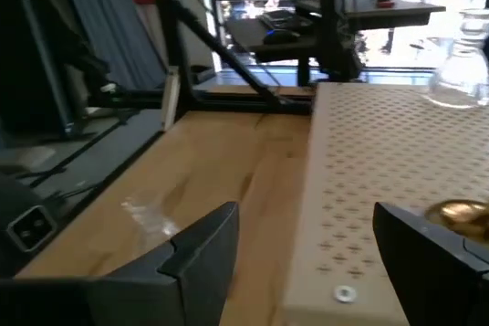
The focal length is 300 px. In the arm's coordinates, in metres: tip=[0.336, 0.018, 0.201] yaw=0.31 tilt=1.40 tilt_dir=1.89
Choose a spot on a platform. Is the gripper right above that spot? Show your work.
Platform: at (387, 180)
Spot straight below the gripper: (309, 305)
Error right in the image ≈ 0.064 m
Error up in the image ≈ 0.096 m
Image right, in the arm's axes = (cos(yaw), sin(yaw)) = (cos(0.31), sin(0.31)) = (0.952, 0.305)
Image up, in the arm's axes = (-sin(yaw), cos(yaw)) = (-0.305, 0.952)
Move = error right × image right + error up × image up = 0.064 × (0.952, 0.305) + 0.096 × (-0.305, 0.952) = (0.032, 0.111) m
Goal = tip + move = (0.336, 0.018) + (0.032, 0.111) = (0.368, 0.129) m
Length of the move = √(0.032² + 0.111²) = 0.116 m
Lined up (within 0.02 m)? 0.116 ≥ 0.02, so no
